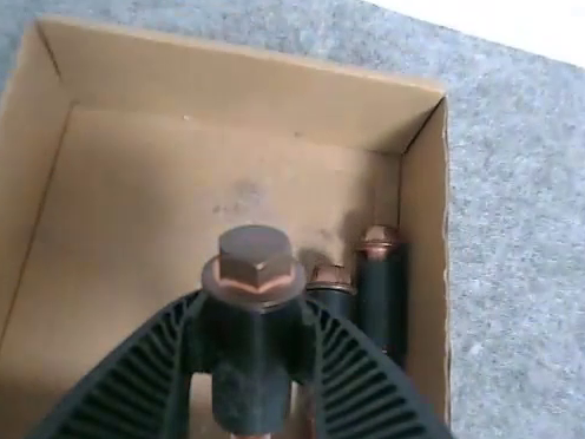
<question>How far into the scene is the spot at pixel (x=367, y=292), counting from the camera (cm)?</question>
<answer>20.6</answer>
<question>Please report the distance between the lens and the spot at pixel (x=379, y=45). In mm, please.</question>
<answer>268</answer>
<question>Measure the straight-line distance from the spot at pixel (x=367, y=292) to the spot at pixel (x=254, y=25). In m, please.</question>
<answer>0.144</answer>
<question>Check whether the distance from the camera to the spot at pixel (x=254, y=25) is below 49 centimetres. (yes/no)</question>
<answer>yes</answer>
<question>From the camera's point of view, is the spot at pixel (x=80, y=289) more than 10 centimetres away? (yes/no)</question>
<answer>yes</answer>
